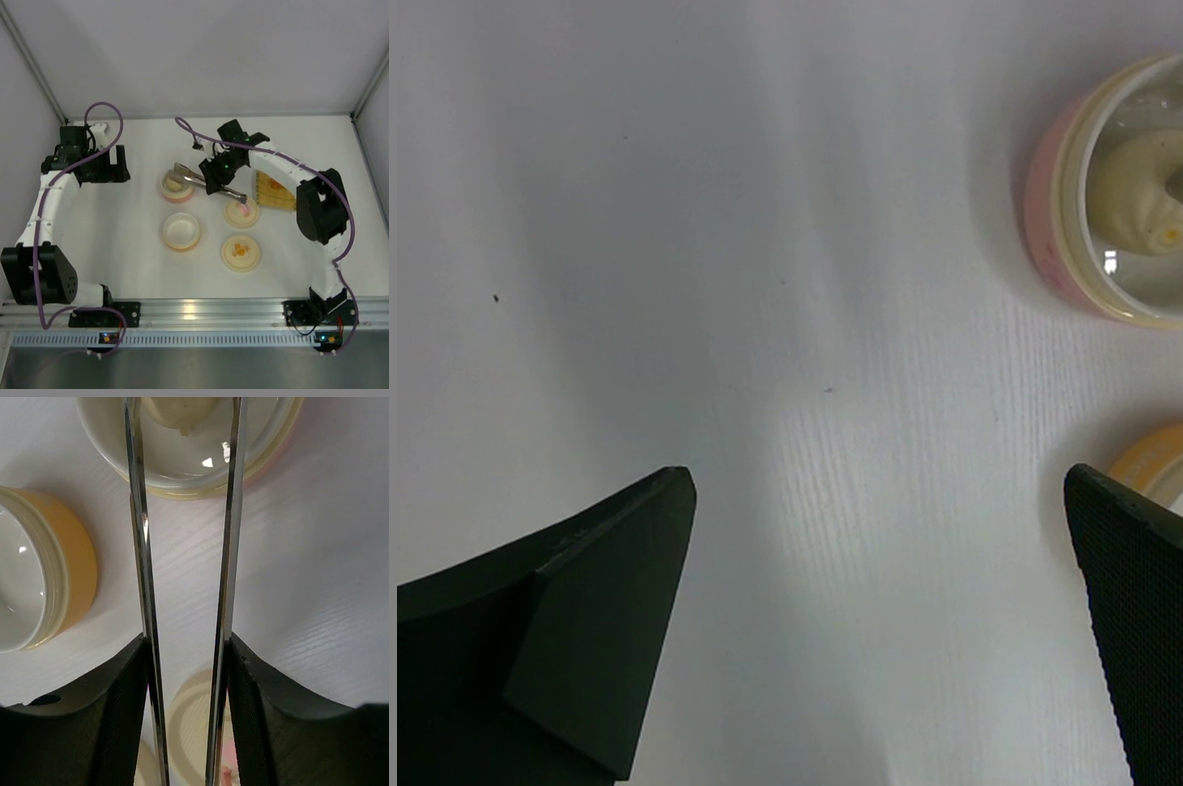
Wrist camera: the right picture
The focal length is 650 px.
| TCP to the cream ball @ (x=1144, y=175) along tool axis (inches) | 6.7 |
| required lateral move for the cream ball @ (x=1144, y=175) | right |
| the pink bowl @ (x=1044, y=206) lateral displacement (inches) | right: 2.9 |
